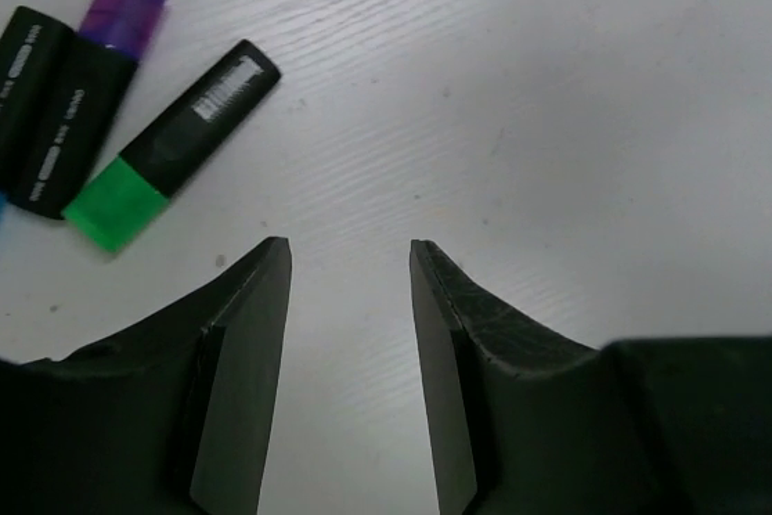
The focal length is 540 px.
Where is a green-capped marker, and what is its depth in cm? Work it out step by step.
Location: (130, 193)
Edges: (88, 234), (265, 57)
Apparent span = √((265 − 88)² + (234 − 57)²) = 250 px
Real span ≈ 10.2 cm
Depth = focal length × real span / apparent span = 540 × 10.2 / 250 = 22.0 cm
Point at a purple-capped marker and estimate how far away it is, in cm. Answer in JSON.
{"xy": [123, 15], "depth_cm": 21.8}
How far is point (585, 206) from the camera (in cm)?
27.0
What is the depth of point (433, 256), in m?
0.125
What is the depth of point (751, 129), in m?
0.289
